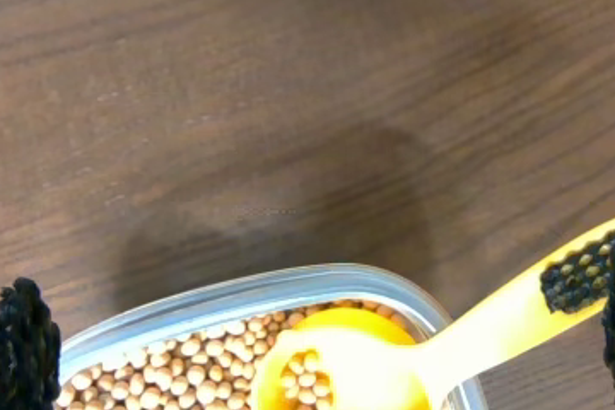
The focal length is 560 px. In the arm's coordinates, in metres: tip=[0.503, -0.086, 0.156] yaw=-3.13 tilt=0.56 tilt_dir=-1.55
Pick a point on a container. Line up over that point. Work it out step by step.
Container: pixel (284, 289)
Spot straight below the gripper: (313, 264)
Offset right in the image ≈ -0.010 m
Offset up in the image ≈ -0.008 m
Image right, in the arm's axes = (cos(yaw), sin(yaw)) = (cos(-3.13), sin(-3.13)) = (-1.000, -0.012)
Image up, in the arm's axes = (-sin(yaw), cos(yaw)) = (0.012, -1.000)
Move = offset right × image right + offset up × image up = -0.010 × (-1.000, -0.012) + (-0.008) × (0.012, -1.000) = (0.010, 0.008) m
New position = tip + move = (0.503, -0.086) + (0.010, 0.008) = (0.513, -0.078) m
Length of the move = √(0.010² + 0.008²) = 0.013 m
Lined up before the move (within 0.02 m)? 0.013 < 0.02, so yes
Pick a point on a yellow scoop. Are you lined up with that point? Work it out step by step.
Yellow scoop: pixel (393, 374)
Spot straight below the gripper: (313, 264)
Offset right in the image ≈ 0.026 m
Offset up in the image ≈ -0.034 m
Image right, in the arm's axes = (cos(yaw), sin(yaw)) = (cos(-3.13), sin(-3.13)) = (-1.000, -0.012)
Image up, in the arm's axes = (-sin(yaw), cos(yaw)) = (0.012, -1.000)
Move = offset right × image right + offset up × image up = 0.026 × (-1.000, -0.012) + (-0.034) × (0.012, -1.000) = (-0.026, 0.034) m
New position = tip + move = (0.503, -0.086) + (-0.026, 0.034) = (0.477, -0.052) m
Length of the move = √((-0.026)² + 0.034²) = 0.043 m
Lined up (within 0.02 m)? 0.043 ≥ 0.02, so no
